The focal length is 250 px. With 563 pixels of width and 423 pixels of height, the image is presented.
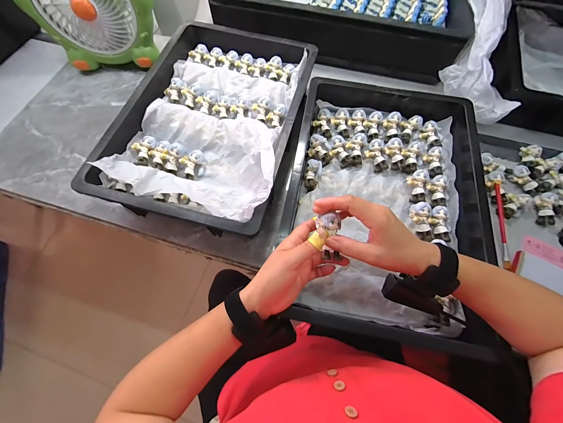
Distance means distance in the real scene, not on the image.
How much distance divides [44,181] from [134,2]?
0.396 meters

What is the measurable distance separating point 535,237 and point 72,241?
1847 mm

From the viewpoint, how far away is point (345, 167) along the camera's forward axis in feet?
1.589

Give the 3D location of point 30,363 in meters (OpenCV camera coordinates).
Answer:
(-1.282, 0.774, 1.279)

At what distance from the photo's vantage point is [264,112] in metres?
0.504

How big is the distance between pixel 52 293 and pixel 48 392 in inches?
20.90

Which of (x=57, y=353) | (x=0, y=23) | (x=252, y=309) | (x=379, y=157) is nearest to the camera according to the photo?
(x=252, y=309)

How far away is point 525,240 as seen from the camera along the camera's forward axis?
0.423 metres

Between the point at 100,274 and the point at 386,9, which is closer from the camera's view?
the point at 386,9

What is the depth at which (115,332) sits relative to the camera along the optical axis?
1522 millimetres

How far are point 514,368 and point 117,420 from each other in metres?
0.438

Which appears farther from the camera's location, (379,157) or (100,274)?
(100,274)

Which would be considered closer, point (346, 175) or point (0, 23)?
point (346, 175)

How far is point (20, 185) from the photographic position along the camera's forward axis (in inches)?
19.44

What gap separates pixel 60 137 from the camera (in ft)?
1.772

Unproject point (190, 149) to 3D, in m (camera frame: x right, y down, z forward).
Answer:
(-0.174, -0.119, 0.477)

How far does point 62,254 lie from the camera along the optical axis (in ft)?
4.403

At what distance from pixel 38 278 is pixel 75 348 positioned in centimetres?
44.8

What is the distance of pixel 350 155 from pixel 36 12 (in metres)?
0.679

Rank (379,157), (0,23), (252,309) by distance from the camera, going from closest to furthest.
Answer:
(252,309) → (379,157) → (0,23)

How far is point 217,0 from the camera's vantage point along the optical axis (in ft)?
1.848

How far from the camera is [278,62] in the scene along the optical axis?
1.801 feet

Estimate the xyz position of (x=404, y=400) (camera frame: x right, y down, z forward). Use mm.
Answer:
(118, 180, 239)
